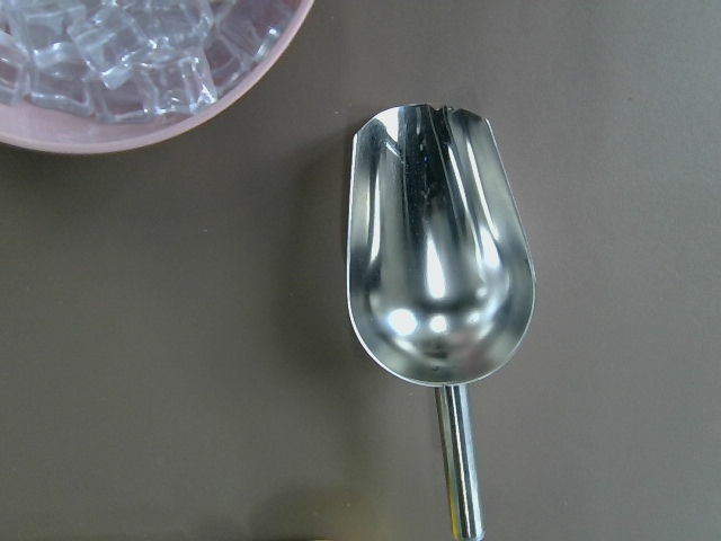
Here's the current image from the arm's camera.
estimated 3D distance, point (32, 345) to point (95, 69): 19 centimetres.
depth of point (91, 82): 21 centimetres.
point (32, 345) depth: 31 centimetres.
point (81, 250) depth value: 30 centimetres.
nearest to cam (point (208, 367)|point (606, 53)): Point (606, 53).
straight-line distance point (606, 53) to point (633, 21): 2 centimetres.
